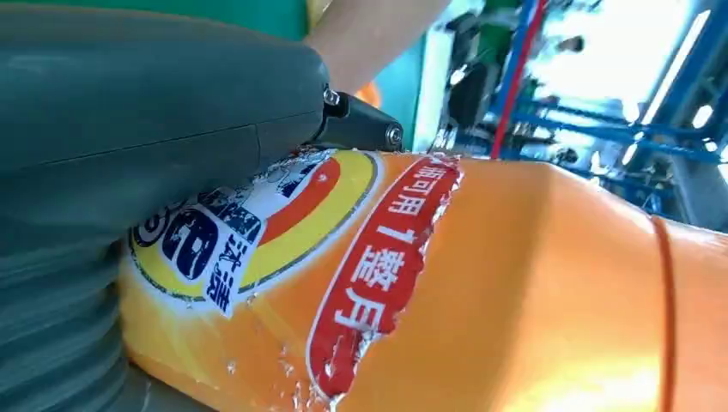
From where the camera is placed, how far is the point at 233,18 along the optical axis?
329 millimetres

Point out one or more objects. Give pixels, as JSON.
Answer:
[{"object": "labelled bottle", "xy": [480, 284]}]

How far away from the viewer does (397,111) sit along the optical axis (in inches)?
30.57
